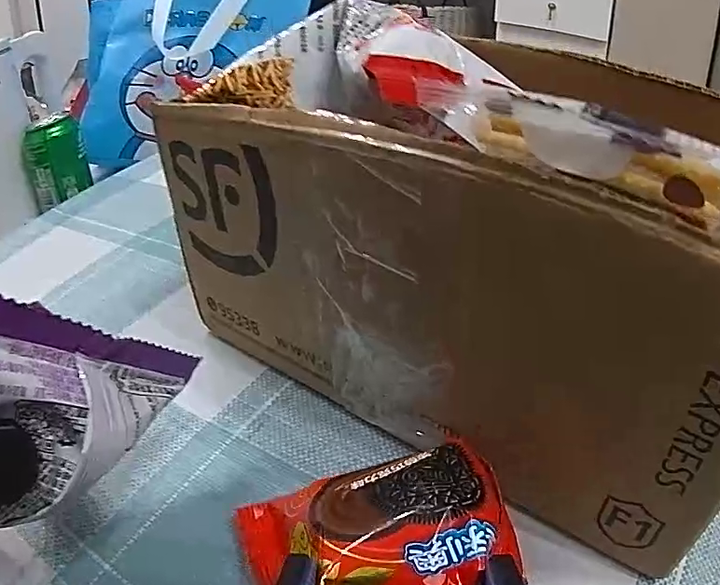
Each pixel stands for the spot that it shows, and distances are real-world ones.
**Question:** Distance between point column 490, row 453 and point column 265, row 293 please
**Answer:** 9.7 centimeters

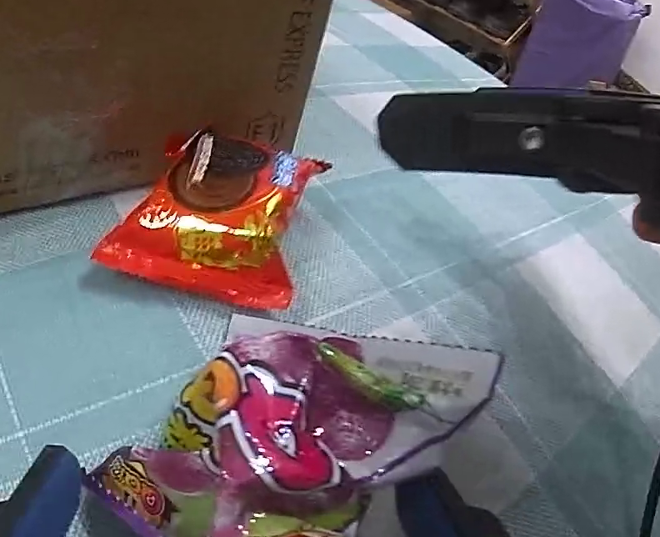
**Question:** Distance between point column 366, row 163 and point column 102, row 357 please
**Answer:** 20.2 centimeters

